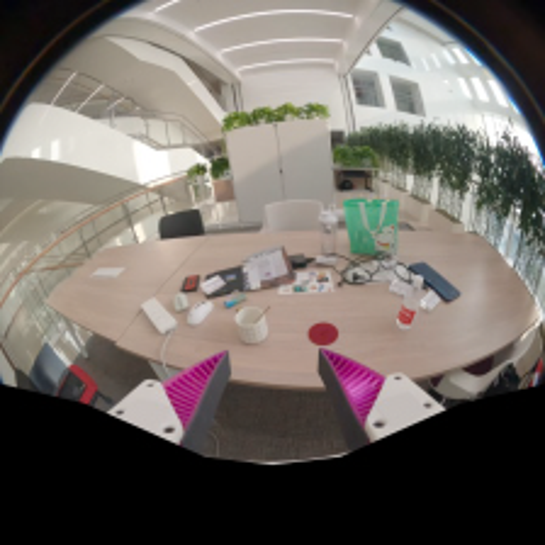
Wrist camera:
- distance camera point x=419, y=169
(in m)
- 2.738 m.
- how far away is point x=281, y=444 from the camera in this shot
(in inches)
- 39.2 in.
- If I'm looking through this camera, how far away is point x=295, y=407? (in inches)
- 48.1 in.
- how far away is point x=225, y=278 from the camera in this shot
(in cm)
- 88.6 cm.
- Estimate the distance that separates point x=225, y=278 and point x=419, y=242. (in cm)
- 108.1 cm.
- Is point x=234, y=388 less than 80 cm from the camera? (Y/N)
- N.
